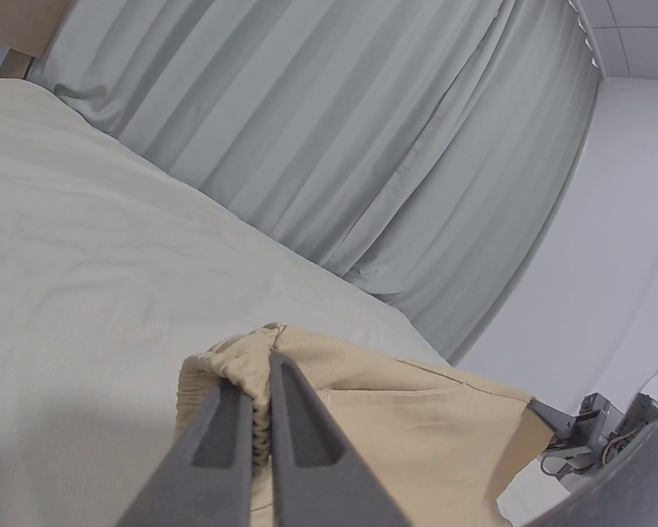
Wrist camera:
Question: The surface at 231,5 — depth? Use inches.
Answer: approximately 26 in

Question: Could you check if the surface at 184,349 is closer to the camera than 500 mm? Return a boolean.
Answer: true

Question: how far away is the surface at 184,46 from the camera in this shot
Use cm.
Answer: approximately 67 cm

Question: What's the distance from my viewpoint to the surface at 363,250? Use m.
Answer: approximately 1.31 m

